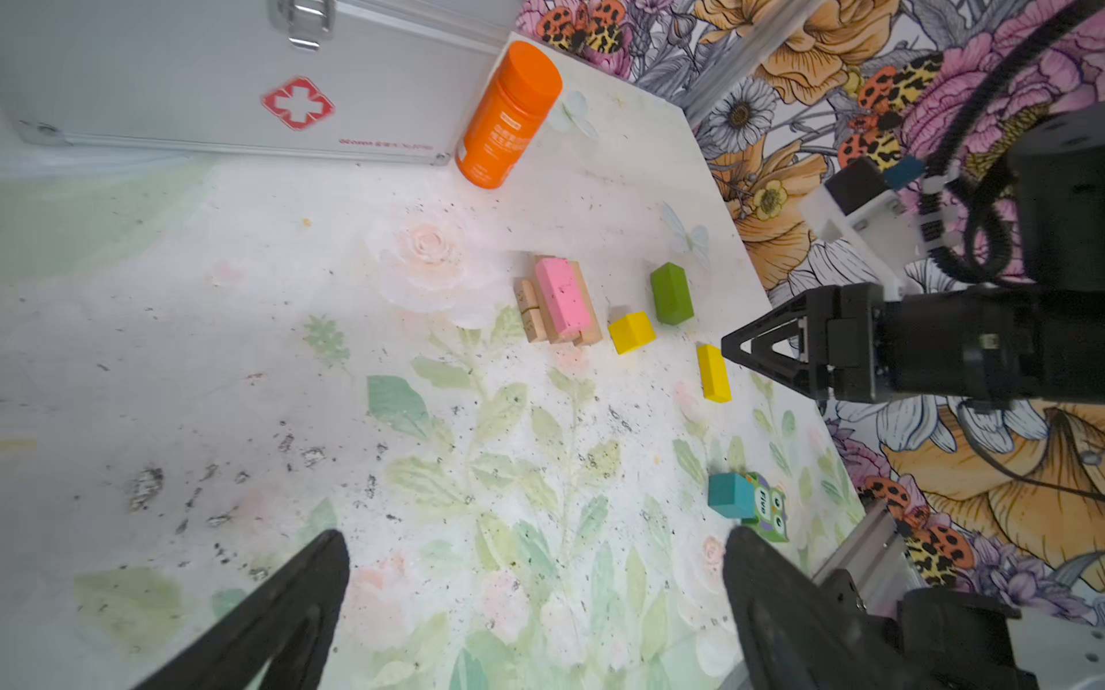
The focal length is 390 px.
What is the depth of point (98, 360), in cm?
19.3
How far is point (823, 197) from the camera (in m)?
0.265
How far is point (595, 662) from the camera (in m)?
0.271
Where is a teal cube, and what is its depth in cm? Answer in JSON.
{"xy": [731, 494], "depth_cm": 37.3}
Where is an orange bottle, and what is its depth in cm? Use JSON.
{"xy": [524, 89], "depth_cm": 29.9}
